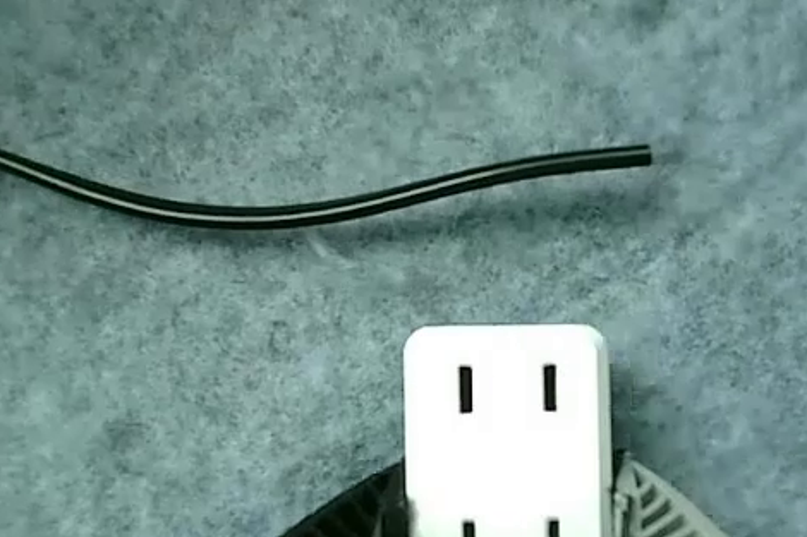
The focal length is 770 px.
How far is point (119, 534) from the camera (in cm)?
14.5
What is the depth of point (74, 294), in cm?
14.6
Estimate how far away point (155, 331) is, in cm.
14.4
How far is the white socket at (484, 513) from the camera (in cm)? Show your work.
Real size ≈ 3.0 cm
Endpoints: (409, 513), (612, 513)
Apparent size = 612 − 409 = 203 px
Depth = focal length × real size / apparent size = 770 × 3.0 / 203 = 11.4 cm
